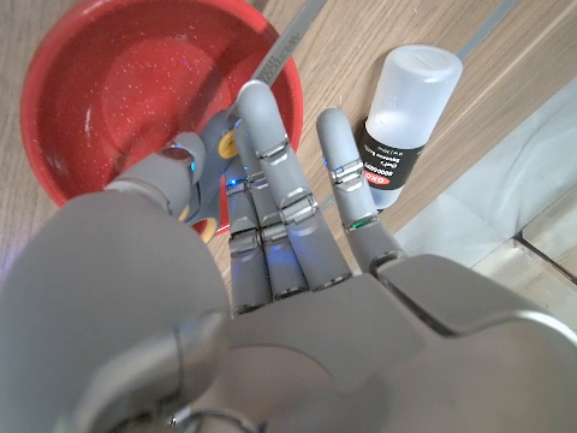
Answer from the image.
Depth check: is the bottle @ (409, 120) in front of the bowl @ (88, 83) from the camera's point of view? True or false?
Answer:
false
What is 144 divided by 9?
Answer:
16
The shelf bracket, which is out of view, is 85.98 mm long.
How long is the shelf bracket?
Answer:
The shelf bracket is 85.98 mm long.
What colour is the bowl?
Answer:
The bowl is red with small pale speckles.
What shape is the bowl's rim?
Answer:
Round
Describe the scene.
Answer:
A grey robotic hand reaches over a wooden surface, holding a tool with a long metal strip. A speckled bowl sits on the left, and a squeeze bottle with a dark label lies on the right.
